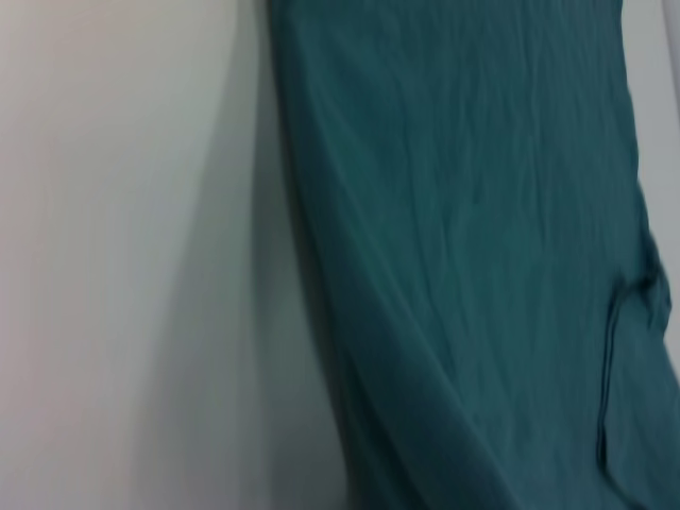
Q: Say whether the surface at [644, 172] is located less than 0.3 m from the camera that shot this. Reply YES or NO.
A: NO.
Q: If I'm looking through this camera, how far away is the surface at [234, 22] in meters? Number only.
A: 0.226
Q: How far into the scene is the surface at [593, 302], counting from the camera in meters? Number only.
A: 0.462
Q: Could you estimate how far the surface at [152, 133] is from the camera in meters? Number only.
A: 0.191
